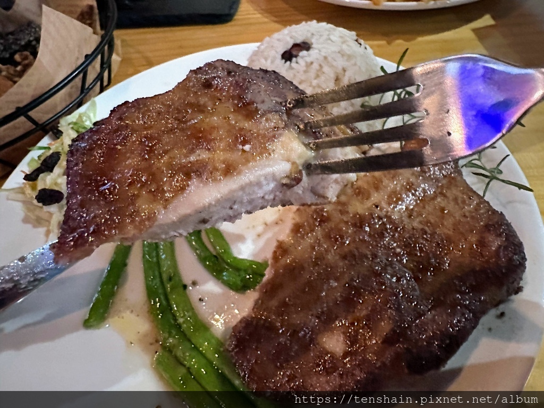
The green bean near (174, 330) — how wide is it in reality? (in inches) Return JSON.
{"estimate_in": 0.3}
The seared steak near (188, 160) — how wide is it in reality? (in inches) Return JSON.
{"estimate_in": 1.8}
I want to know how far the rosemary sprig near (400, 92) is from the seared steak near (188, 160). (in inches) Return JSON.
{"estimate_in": 4.3}
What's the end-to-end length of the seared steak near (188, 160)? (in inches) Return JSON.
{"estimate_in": 3.4}
